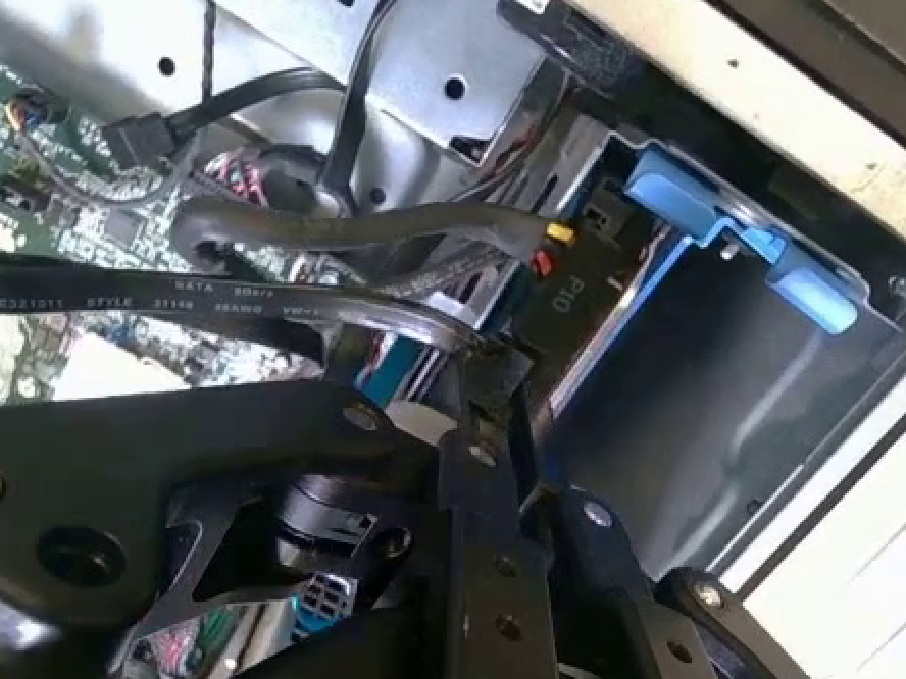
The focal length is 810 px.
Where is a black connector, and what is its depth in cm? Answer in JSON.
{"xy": [139, 141], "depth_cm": 24.4}
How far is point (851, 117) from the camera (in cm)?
12.3
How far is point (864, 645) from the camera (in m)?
0.380
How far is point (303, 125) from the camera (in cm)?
27.5
